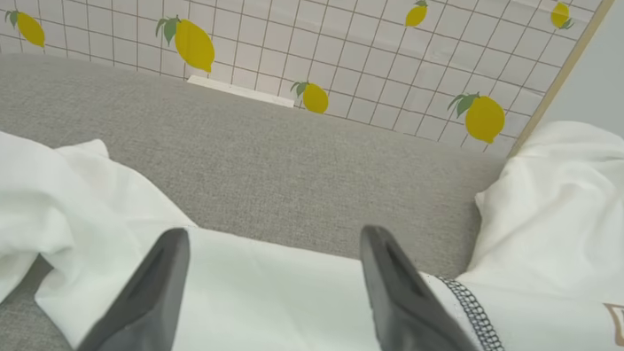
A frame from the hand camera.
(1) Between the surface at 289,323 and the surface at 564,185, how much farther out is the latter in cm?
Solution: about 10.1 centimeters
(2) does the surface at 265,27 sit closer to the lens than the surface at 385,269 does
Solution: no
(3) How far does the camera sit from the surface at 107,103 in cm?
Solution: about 30.8 centimeters
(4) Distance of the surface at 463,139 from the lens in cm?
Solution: about 93.6 centimeters
